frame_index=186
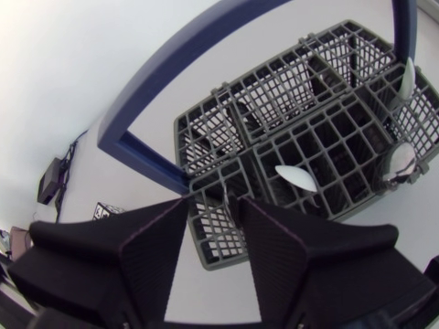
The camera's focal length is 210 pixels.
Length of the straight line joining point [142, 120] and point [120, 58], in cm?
22.4 centimetres.
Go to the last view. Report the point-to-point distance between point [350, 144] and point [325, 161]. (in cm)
2.2 centimetres.
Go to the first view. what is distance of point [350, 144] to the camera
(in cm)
11.7 centimetres.
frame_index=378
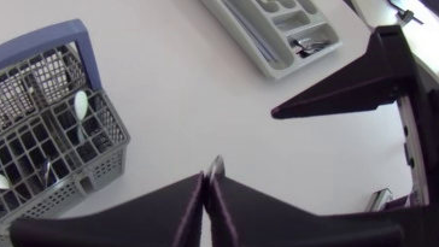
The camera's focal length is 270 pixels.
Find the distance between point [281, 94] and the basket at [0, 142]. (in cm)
44.0 centimetres.
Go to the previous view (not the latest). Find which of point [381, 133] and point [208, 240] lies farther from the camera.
Point [208, 240].
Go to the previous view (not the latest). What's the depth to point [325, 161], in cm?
12.2 centimetres.
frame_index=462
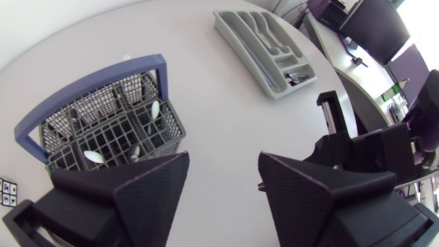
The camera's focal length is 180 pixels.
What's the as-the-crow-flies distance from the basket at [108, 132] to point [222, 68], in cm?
35.6 centimetres.
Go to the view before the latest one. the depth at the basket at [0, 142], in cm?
19.5 centimetres.
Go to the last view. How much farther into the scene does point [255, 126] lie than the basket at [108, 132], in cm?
22.4 centimetres.
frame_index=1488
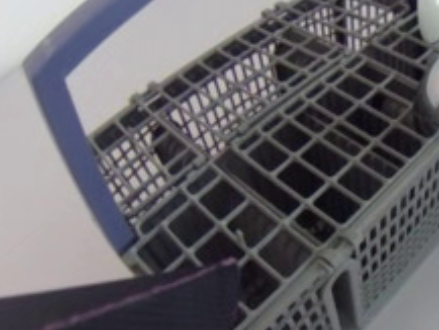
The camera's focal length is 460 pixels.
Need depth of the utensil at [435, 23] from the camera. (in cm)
20.5 centimetres.
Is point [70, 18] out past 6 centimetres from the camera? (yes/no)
Yes.
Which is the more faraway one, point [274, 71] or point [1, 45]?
Point [1, 45].
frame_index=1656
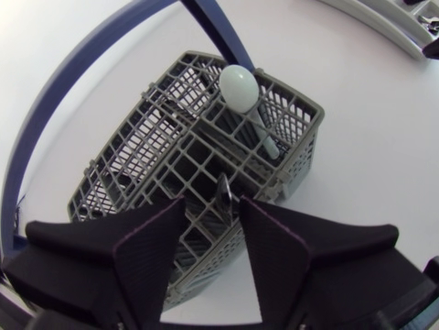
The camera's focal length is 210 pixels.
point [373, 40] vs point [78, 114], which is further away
Point [78, 114].
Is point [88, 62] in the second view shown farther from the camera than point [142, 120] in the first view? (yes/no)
No.
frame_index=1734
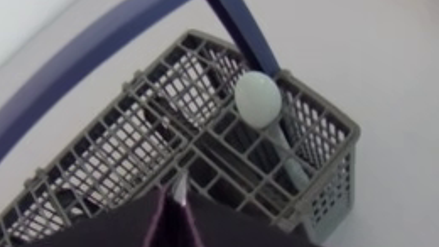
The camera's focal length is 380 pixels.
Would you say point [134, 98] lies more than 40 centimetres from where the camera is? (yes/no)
No.
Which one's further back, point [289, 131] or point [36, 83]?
Point [289, 131].
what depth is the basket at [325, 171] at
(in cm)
18.5 centimetres.
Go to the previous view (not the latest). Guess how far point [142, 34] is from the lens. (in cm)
46.3 centimetres.
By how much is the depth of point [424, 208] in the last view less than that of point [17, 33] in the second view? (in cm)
10.3 centimetres.
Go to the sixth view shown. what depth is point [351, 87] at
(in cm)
33.9 centimetres.
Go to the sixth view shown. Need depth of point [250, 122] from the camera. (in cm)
20.0 centimetres.
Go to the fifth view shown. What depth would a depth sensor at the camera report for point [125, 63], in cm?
45.4 centimetres.
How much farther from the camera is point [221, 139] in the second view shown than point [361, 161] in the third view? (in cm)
29.1 centimetres.
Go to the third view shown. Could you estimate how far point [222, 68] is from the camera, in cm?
48.7 centimetres.
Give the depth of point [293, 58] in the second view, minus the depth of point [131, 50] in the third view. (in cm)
8.4 centimetres.
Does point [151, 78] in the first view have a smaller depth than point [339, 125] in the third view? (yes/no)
Yes.
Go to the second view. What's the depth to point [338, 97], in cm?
14.8 centimetres.
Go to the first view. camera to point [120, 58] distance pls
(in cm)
48.8 centimetres.
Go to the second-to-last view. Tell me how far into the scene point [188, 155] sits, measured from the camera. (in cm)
14.1 centimetres.
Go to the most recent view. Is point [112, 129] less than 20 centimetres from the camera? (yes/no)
No.
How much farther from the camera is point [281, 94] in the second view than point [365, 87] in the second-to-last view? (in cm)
27.3 centimetres.
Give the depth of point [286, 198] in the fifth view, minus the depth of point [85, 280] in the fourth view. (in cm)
-12.7 centimetres.
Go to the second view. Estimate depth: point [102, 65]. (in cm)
39.8 centimetres.
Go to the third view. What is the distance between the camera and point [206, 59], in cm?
48.4 centimetres.
